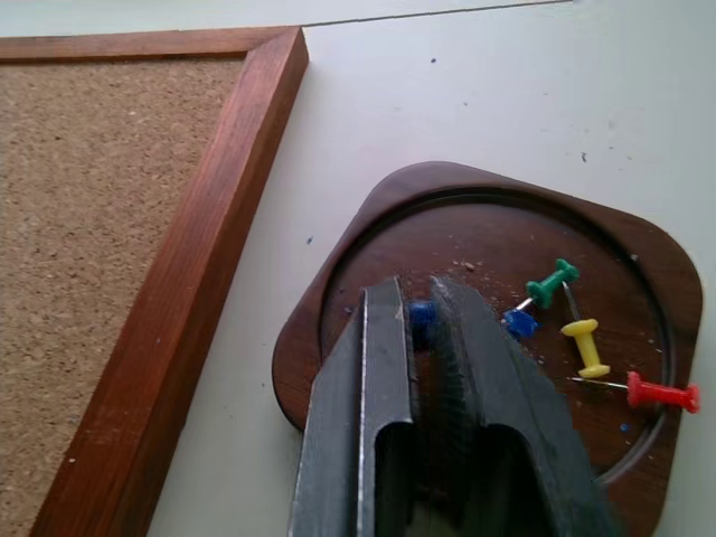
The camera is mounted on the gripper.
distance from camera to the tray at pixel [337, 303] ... 5 in
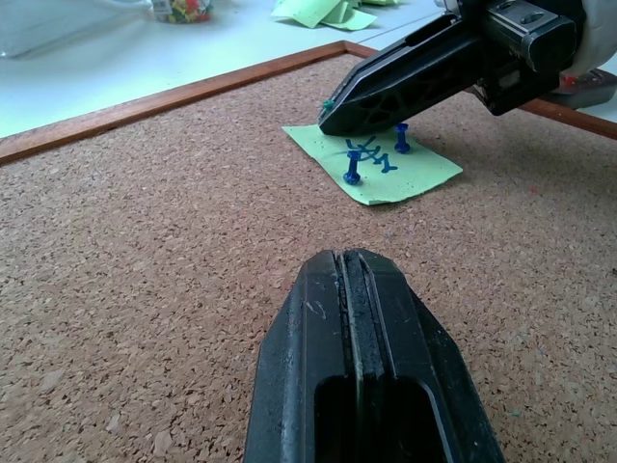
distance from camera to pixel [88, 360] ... 4 in
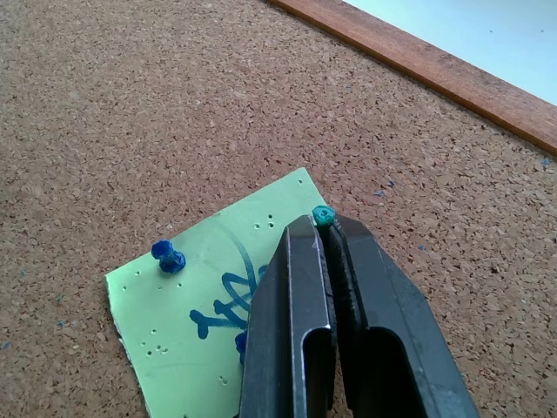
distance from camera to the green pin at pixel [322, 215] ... 4 in
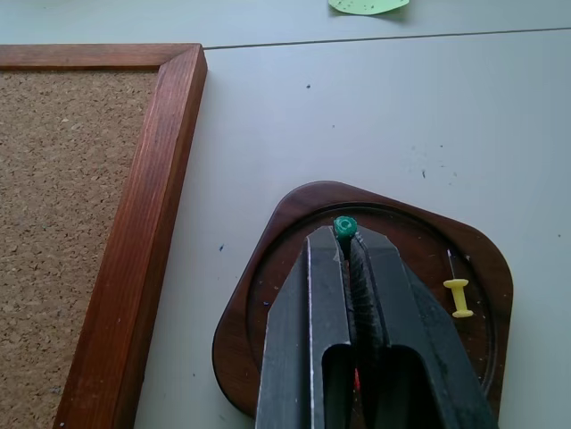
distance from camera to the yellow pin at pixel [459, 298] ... 5 in
